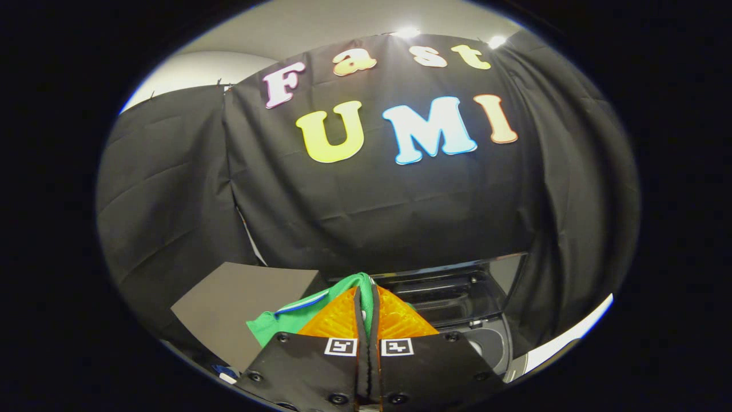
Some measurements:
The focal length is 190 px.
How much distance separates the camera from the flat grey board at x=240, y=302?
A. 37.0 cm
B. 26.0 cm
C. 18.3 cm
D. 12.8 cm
B
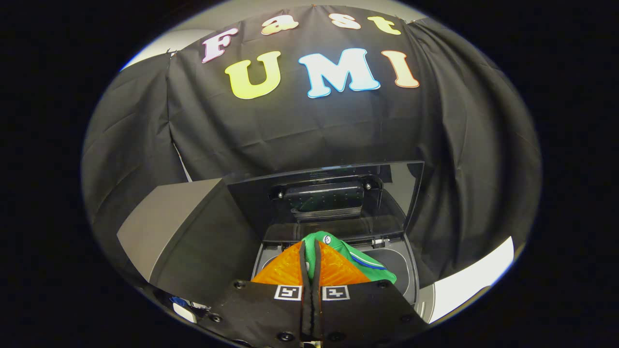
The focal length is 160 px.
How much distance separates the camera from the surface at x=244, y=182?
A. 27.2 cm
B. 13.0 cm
A
